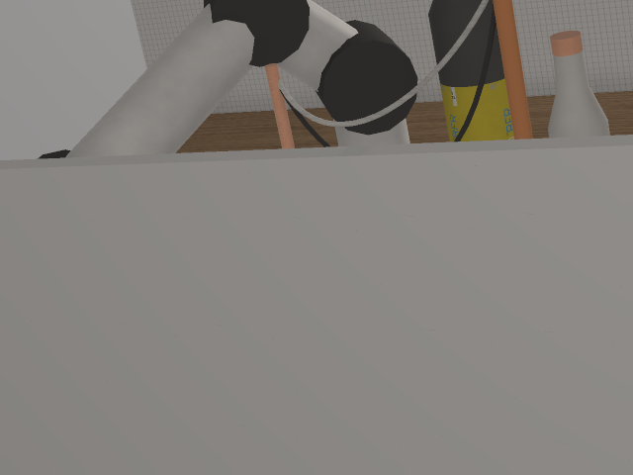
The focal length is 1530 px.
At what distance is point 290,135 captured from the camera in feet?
4.799

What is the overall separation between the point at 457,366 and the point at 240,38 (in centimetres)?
69.1

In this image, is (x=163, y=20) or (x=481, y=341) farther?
(x=163, y=20)

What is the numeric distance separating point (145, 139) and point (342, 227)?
22.66 inches

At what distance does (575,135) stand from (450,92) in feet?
0.726

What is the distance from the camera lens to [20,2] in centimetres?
501.5

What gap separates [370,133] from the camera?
5.631 ft

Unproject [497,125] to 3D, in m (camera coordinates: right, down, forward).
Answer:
(0.200, -0.124, 1.687)

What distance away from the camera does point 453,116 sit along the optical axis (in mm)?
1702

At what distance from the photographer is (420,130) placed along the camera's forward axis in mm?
2088

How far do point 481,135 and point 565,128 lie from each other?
0.192 metres

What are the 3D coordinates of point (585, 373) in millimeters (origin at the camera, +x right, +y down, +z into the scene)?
(178, 90, 1017)

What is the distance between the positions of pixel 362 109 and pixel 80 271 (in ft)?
1.986

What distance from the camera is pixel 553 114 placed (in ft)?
4.997

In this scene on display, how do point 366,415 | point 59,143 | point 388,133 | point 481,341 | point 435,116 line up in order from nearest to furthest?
point 481,341 → point 366,415 → point 388,133 → point 435,116 → point 59,143

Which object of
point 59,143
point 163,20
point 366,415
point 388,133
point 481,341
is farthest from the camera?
point 59,143

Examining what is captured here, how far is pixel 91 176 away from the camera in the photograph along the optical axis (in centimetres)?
113.1

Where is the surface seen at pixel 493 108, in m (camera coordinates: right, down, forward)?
(0.194, -0.142, 1.680)

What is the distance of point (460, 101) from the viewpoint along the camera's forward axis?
66.37 inches

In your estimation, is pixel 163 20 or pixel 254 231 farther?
pixel 163 20

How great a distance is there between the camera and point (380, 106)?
1.708m

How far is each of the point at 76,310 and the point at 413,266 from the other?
0.971 feet

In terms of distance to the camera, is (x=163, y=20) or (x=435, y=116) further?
(x=163, y=20)
